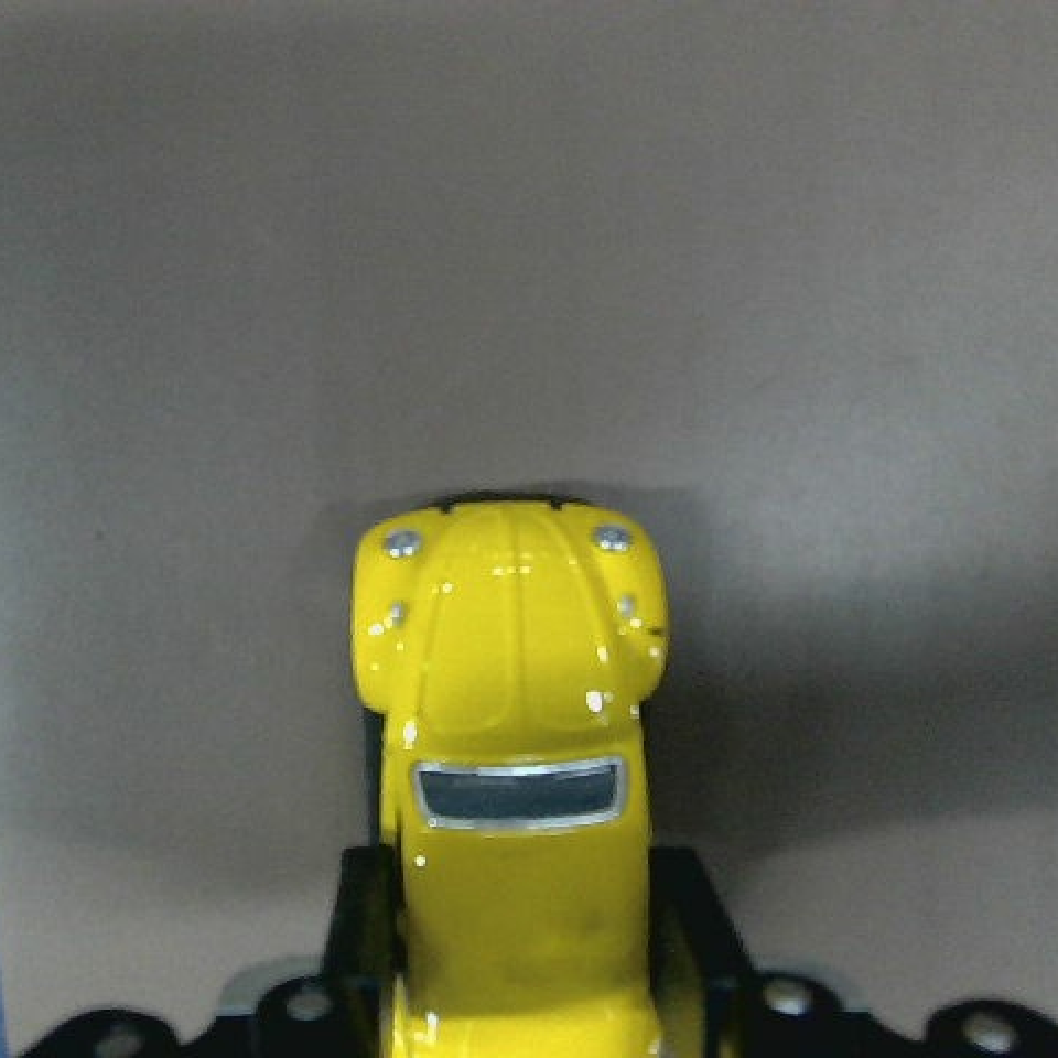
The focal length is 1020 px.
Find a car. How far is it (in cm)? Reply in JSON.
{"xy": [505, 611], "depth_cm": 14.5}
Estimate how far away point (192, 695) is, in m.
0.177
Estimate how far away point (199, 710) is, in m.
0.177
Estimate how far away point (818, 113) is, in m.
0.166
